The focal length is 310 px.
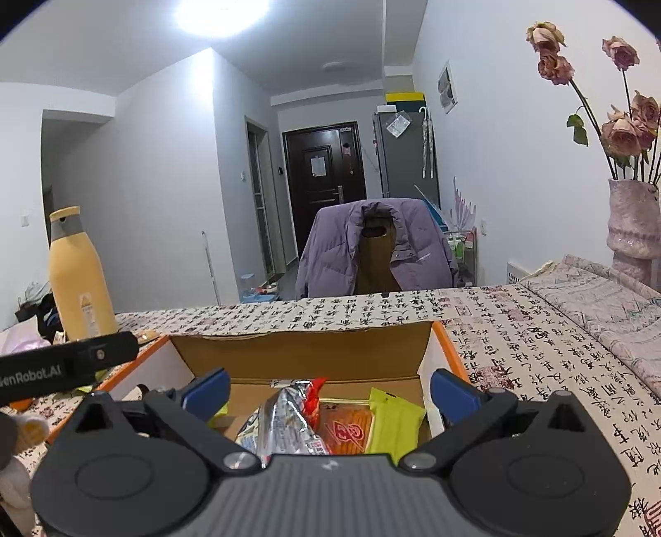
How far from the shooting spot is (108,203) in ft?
8.69

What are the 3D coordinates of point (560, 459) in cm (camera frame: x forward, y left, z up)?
(4.5, -4.8, -3.4)

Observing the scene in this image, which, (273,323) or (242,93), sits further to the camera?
(242,93)

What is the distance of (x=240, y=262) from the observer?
2898 mm

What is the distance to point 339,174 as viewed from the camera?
14.444 feet

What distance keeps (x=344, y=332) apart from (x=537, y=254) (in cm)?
112.0

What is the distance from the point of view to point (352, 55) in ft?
9.07

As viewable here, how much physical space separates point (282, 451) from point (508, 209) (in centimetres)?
150.4

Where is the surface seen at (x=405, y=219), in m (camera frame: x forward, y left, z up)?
(1.089, -0.273, 0.291)

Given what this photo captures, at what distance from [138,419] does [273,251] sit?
3933mm

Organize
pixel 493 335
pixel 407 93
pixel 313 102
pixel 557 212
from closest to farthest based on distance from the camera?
pixel 493 335 < pixel 557 212 < pixel 407 93 < pixel 313 102

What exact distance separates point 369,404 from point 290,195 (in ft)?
15.32

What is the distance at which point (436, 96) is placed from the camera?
2.10 m

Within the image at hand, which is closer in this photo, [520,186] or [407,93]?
[520,186]

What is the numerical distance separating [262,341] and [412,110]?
3.05 metres

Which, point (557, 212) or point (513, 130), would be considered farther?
point (513, 130)

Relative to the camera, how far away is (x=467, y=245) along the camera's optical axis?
5.986ft

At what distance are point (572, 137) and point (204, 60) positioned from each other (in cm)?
305.3

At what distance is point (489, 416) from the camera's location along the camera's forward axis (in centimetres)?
7.0

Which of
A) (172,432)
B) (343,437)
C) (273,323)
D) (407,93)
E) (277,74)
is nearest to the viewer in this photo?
(172,432)

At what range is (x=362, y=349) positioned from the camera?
0.32 metres

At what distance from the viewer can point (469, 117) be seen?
152.3cm

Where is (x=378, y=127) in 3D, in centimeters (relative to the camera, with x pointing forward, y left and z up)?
(264.1, -45.5, 165.6)
